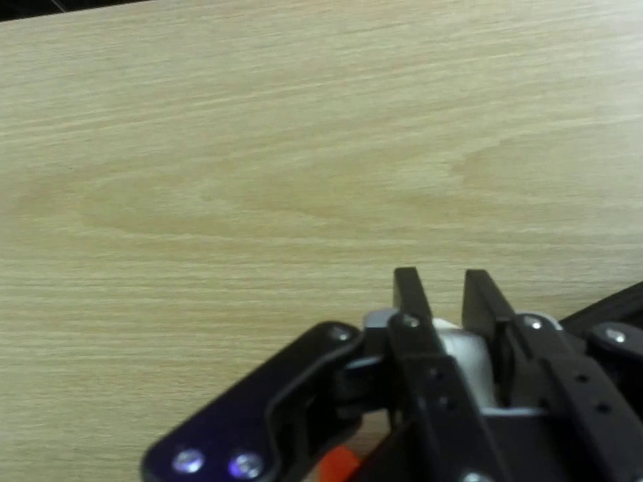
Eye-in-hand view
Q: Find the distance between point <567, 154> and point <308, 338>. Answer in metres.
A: 0.204 meters
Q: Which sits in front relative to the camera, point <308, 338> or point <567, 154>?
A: point <308, 338>
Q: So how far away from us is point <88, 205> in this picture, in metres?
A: 0.315 meters
